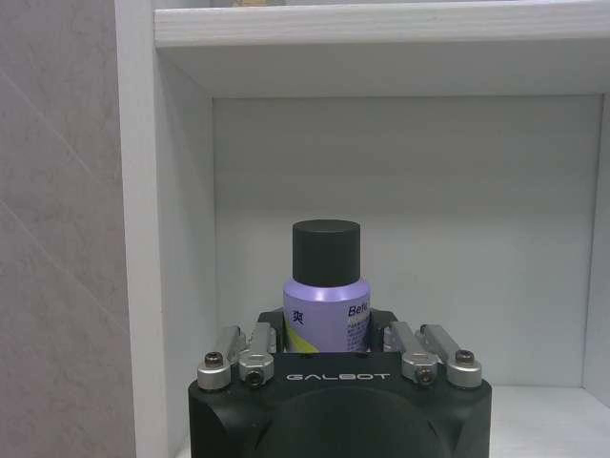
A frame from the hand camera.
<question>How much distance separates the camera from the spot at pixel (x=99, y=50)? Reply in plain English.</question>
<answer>It's 26.5 cm away.</answer>
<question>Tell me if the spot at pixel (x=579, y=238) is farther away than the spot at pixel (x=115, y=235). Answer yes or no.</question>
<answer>No</answer>
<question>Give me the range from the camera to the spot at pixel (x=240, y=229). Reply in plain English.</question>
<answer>Depth: 25.4 cm.</answer>
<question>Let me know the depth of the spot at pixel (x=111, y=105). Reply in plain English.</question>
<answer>About 27.1 cm.</answer>
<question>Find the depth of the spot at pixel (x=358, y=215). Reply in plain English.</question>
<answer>24.8 cm, roughly.</answer>
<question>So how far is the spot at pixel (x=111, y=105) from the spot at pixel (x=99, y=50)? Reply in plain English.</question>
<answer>Roughly 3.9 cm.</answer>
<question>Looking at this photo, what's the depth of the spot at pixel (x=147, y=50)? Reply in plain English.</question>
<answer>Maybe 16.1 cm.</answer>
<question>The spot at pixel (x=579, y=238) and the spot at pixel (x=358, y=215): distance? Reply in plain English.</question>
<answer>14.3 cm or so.</answer>
